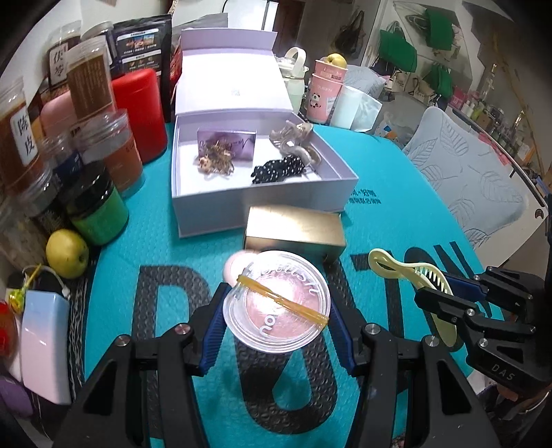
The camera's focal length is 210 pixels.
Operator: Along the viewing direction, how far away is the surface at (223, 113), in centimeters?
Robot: Its depth is about 32.5 cm.
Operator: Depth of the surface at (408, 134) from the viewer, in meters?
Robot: 1.742 m or so.
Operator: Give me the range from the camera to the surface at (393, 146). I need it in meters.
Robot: It's 0.500 m away.
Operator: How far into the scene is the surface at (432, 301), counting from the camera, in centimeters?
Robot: 11.8 cm or so.
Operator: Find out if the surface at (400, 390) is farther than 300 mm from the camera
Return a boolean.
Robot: False
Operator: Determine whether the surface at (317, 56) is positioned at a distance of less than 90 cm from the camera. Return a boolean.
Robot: False
